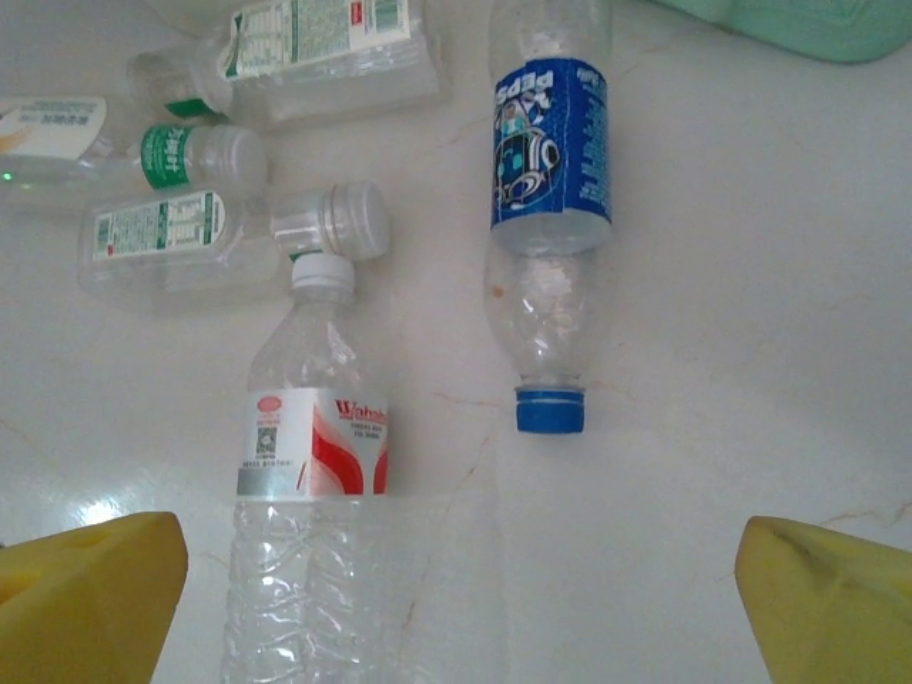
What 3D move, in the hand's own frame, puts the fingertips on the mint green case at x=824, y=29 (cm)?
17.8 cm right / 8.7 cm up / 24.4 cm forward

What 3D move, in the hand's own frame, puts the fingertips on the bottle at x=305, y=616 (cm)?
6.5 cm left / 13.7 cm down / 8.9 cm forward

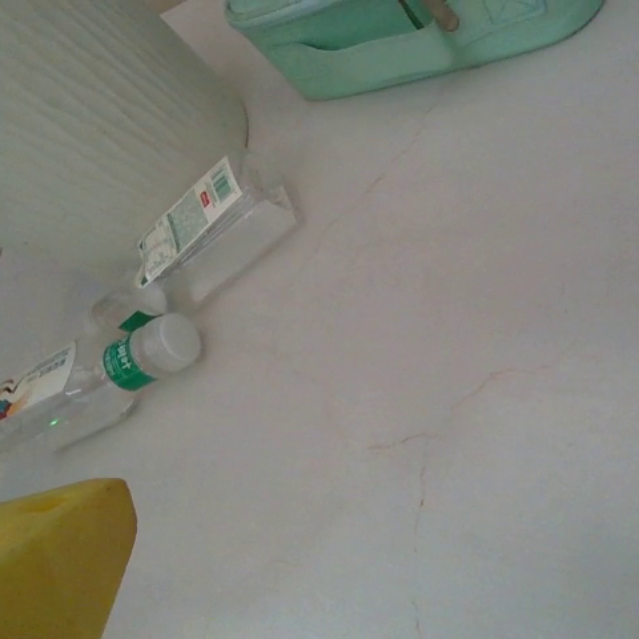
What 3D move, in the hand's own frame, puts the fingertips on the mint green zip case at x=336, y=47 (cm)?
3.7 cm left / 7.9 cm up / 32.1 cm forward

